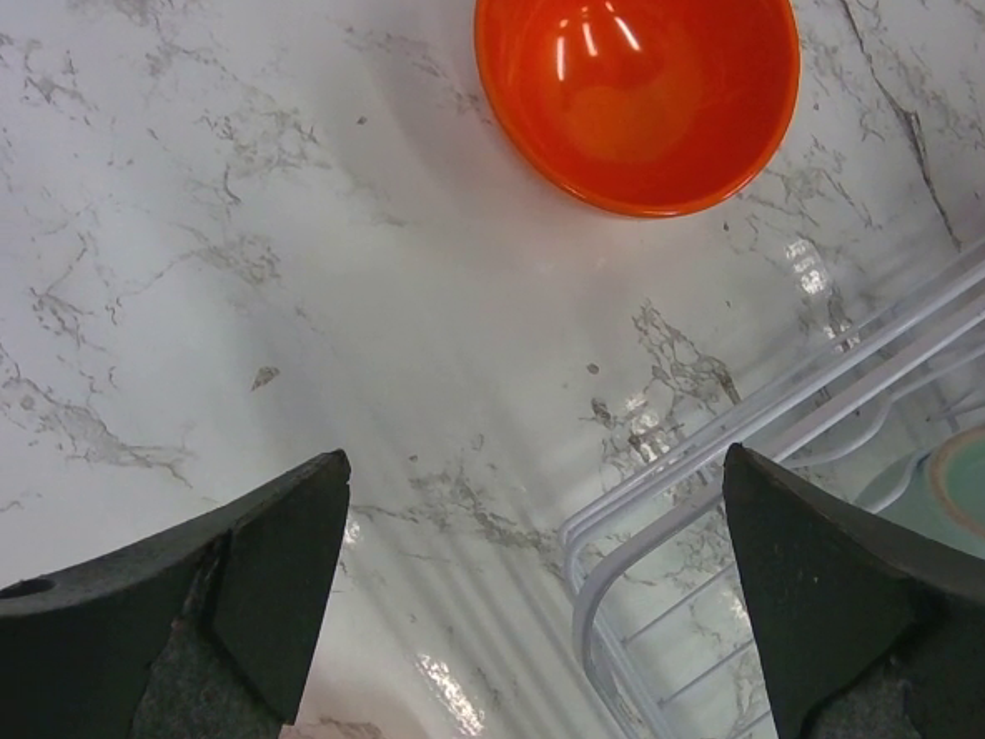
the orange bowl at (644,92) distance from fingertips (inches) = 6.5
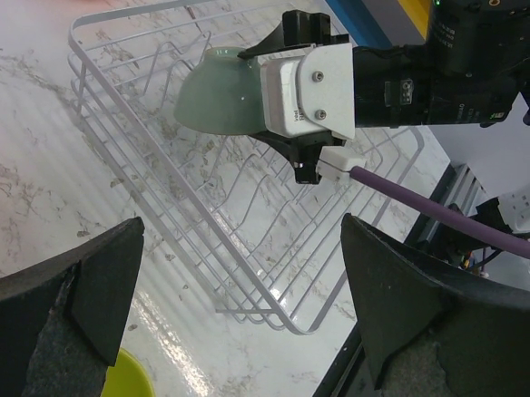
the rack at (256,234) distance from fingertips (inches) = 11.3
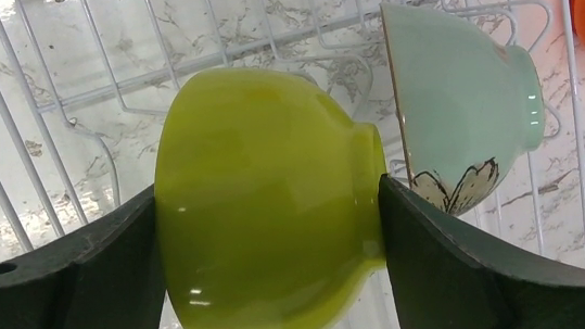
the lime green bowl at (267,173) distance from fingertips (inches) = 1.0
